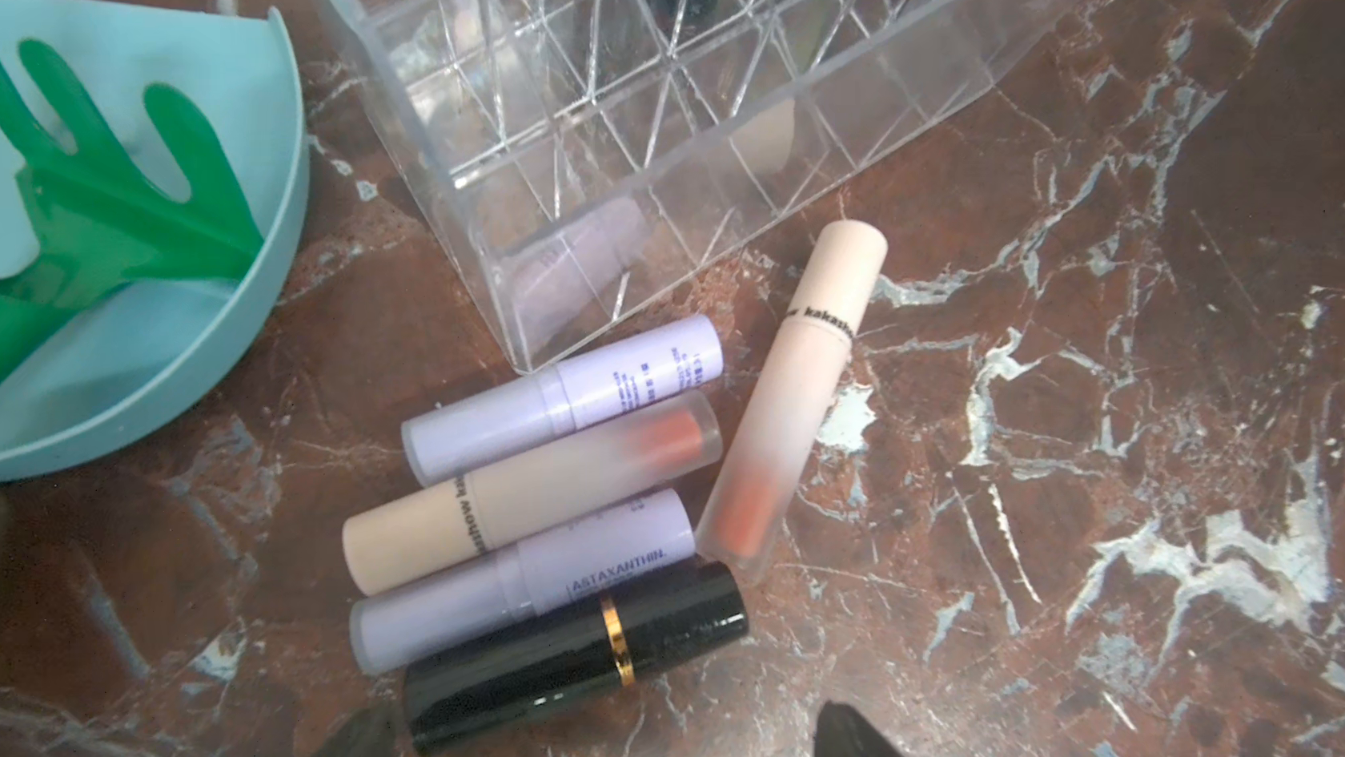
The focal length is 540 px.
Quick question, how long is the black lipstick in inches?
Approx. 3.1 in
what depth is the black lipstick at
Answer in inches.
Approx. 4.8 in
